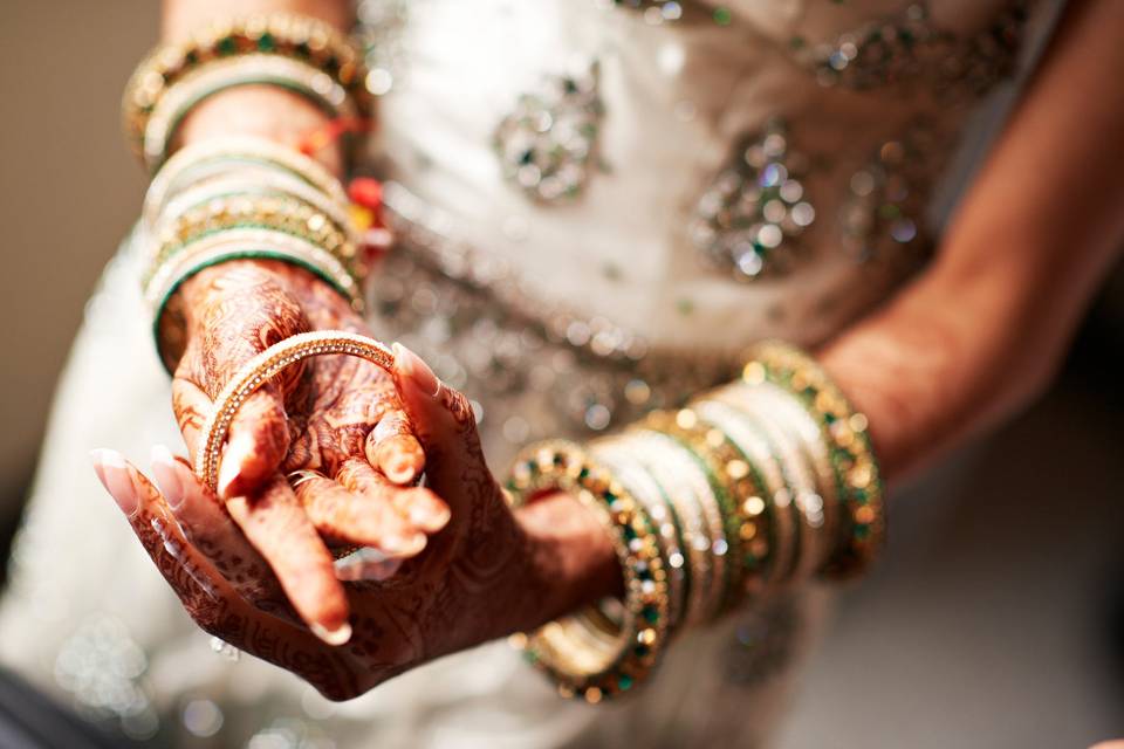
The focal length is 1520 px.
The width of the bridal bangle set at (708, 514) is 6.6 cm.
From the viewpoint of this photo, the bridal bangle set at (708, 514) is 45.7 cm away.
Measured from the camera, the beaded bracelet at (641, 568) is 44.1 cm away.
